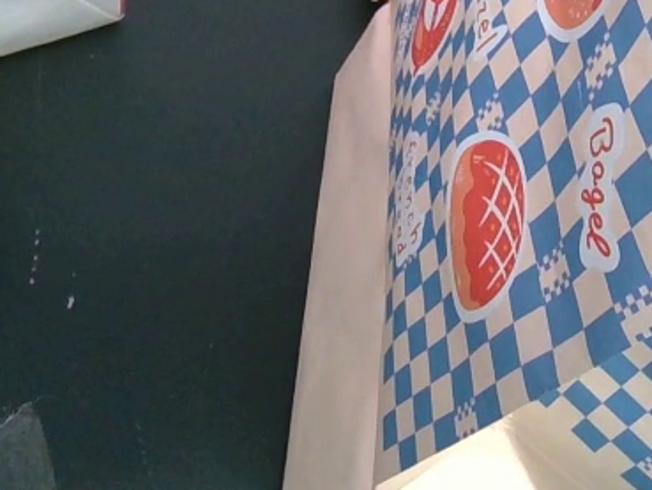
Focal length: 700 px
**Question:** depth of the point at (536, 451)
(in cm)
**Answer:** 28.7 cm

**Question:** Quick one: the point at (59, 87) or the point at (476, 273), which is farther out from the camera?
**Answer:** the point at (59, 87)

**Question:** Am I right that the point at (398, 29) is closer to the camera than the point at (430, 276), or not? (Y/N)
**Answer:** N

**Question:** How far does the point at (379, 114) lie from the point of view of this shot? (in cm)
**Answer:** 34.2 cm

